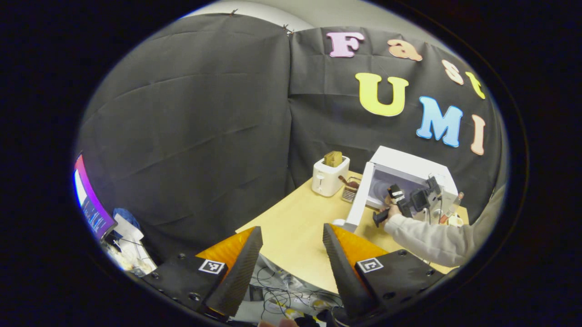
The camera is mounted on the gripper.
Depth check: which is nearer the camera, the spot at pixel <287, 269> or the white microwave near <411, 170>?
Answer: That would be the spot at pixel <287, 269>.
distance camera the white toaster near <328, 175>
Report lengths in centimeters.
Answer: Somewhere near 66.1 centimeters.
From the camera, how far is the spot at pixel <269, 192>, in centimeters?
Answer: 109.6 centimeters, roughly.
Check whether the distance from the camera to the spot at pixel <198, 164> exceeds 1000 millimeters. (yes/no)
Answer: No
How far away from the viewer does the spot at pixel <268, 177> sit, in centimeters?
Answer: Its depth is about 105.4 centimeters.
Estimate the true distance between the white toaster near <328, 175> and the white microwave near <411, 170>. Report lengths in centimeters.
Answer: About 39.1 centimeters, straight-line.
